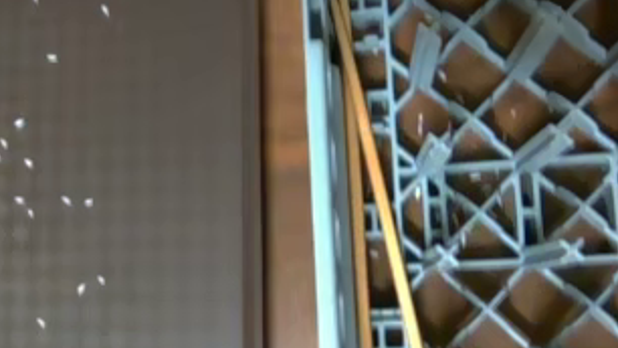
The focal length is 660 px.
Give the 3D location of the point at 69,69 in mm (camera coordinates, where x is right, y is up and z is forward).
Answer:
(-164, 72, 438)

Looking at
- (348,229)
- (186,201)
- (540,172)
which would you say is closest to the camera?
(348,229)

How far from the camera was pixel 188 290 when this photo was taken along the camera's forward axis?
404mm

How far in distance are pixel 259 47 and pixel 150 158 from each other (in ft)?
0.328

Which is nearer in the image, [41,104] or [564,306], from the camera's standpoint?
[564,306]

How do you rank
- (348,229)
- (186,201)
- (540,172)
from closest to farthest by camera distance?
(348,229)
(540,172)
(186,201)

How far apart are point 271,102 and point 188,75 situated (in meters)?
0.058

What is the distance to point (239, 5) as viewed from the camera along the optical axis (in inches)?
17.04

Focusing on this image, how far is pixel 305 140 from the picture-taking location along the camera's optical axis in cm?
41.4

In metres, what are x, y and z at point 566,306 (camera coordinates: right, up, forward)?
(0.139, -0.073, 0.377)

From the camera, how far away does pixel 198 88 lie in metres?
0.427

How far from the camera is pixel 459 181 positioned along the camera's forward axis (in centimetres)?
39.3

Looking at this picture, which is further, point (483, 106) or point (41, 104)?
point (41, 104)

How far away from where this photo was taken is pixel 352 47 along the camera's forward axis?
1.330 ft

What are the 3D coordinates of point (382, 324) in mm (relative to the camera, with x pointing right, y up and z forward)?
(40, -85, 374)

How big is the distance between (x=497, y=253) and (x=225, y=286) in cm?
16.0

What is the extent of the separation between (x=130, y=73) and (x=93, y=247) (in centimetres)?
11.8

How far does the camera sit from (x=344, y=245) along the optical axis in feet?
1.108

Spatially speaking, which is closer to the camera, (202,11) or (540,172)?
(540,172)

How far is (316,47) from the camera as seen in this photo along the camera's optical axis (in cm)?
32.2

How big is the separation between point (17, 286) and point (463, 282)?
284 millimetres

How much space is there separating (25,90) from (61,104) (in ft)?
0.100

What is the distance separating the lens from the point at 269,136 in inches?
16.45
